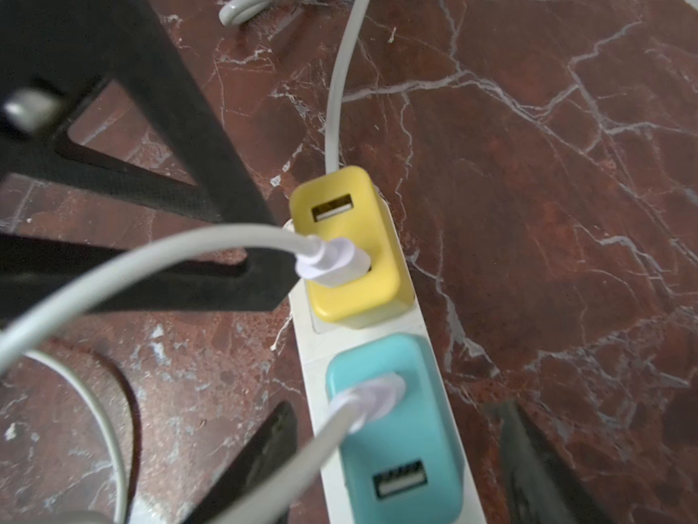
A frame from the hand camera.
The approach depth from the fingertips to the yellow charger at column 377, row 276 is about 1.6cm.
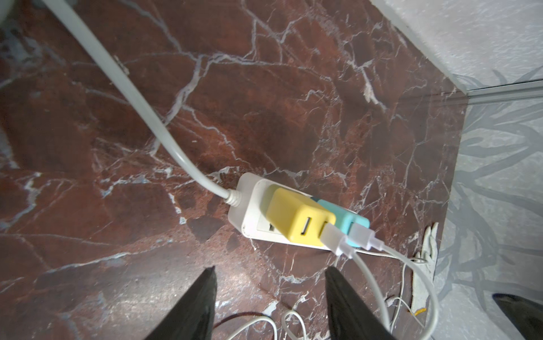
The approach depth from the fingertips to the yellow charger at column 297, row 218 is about 3.5cm.
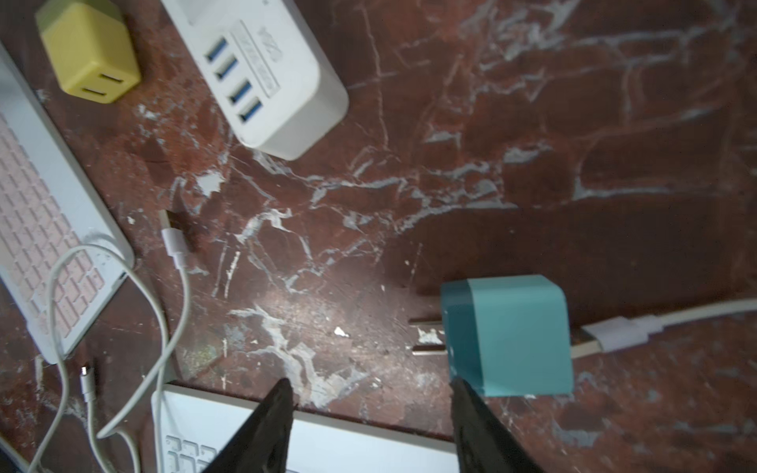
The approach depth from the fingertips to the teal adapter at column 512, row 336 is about 1.3cm.
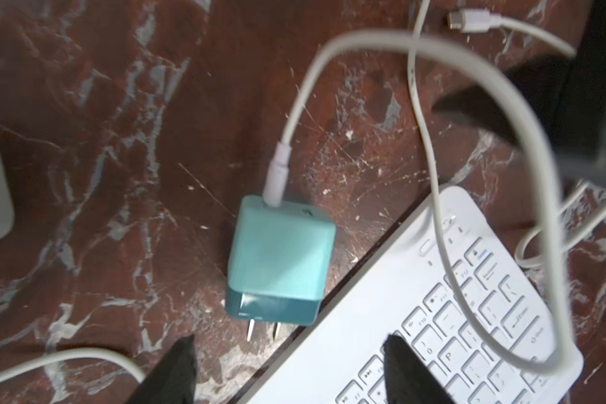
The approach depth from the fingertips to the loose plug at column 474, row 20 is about 12.1cm.
